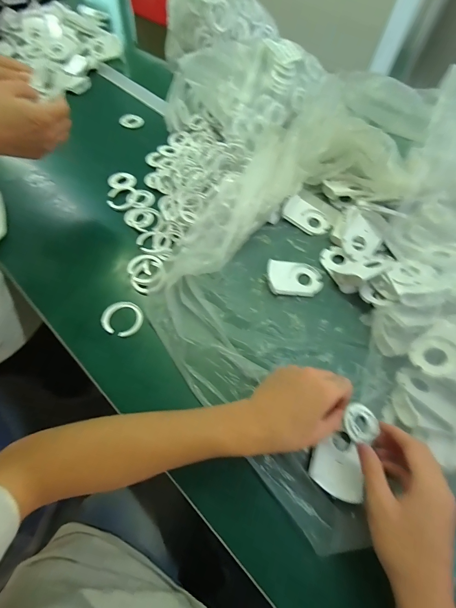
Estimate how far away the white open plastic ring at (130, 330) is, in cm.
41.2
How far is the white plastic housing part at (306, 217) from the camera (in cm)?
52.1
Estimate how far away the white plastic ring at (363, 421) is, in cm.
35.1
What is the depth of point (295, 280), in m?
0.444
